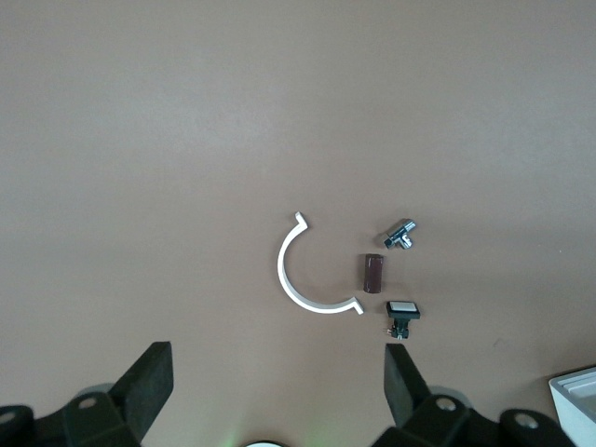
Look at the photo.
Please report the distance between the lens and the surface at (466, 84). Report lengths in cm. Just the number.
55.8

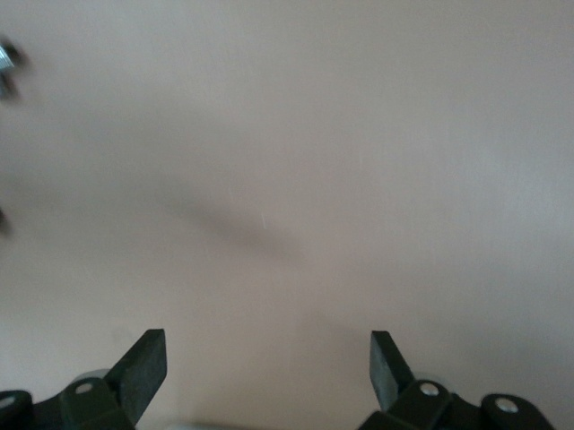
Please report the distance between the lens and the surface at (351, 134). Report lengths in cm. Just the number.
28.1

